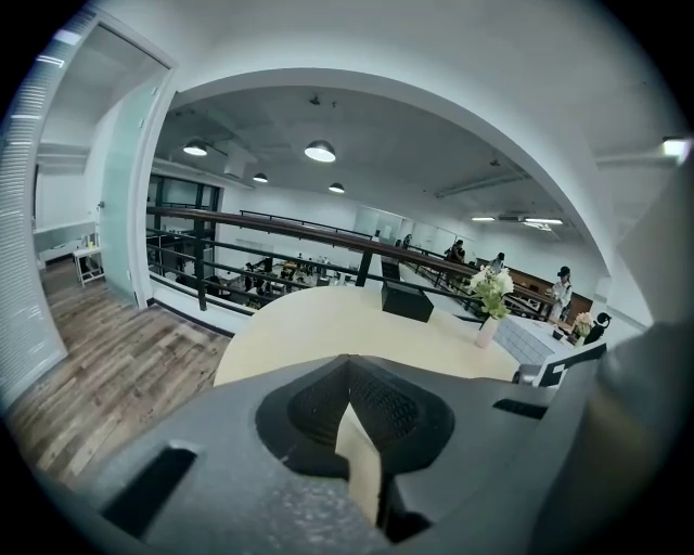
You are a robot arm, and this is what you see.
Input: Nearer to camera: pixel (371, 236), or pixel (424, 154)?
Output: Pixel (424, 154).
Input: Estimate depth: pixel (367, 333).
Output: 0.48 m.
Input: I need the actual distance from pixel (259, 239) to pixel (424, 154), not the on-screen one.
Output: 6.37 m.
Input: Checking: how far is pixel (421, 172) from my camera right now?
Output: 4.57 m.
